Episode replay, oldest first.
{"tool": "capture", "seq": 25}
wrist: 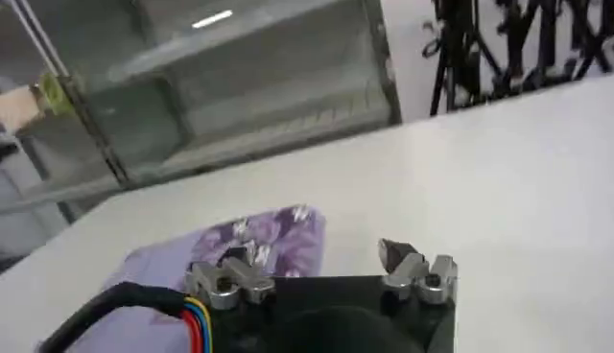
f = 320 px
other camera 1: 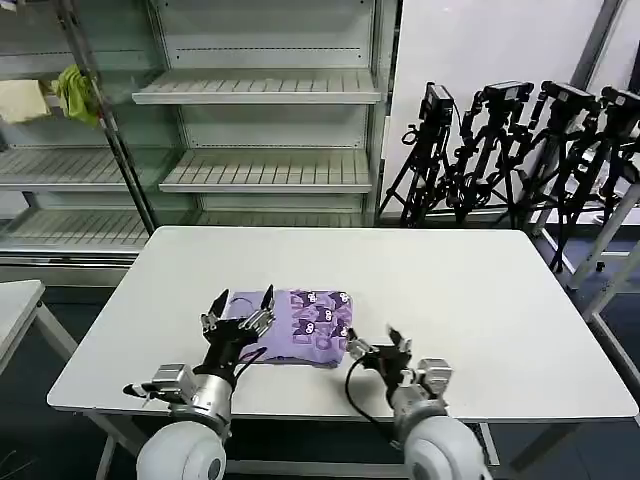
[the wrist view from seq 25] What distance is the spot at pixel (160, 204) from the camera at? 64.2 cm.
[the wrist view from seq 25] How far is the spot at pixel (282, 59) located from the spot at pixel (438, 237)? 116.5 cm.
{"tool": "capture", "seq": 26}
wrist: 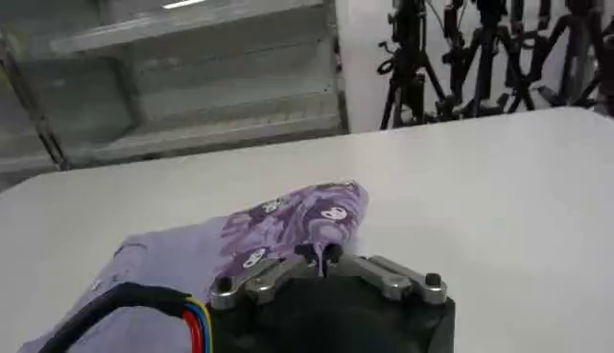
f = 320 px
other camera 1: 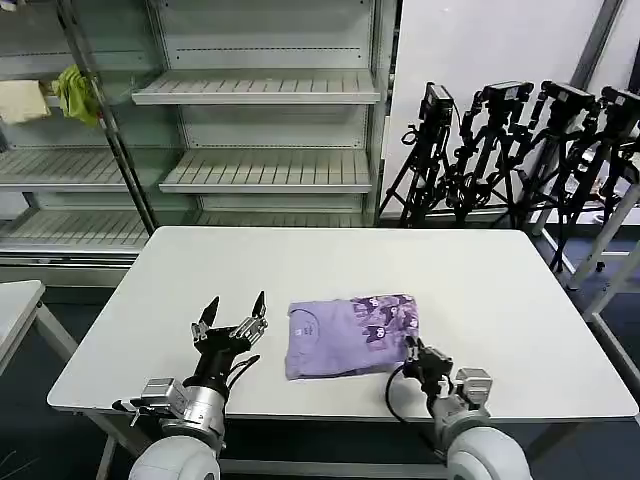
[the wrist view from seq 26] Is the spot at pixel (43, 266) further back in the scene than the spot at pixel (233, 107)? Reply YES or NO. NO.
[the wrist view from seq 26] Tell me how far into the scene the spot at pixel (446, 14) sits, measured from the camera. 97.6 cm.
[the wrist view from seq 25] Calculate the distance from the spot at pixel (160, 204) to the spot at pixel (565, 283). 64.2 cm.
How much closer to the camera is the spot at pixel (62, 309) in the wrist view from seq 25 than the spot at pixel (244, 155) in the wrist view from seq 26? 22.7 cm.
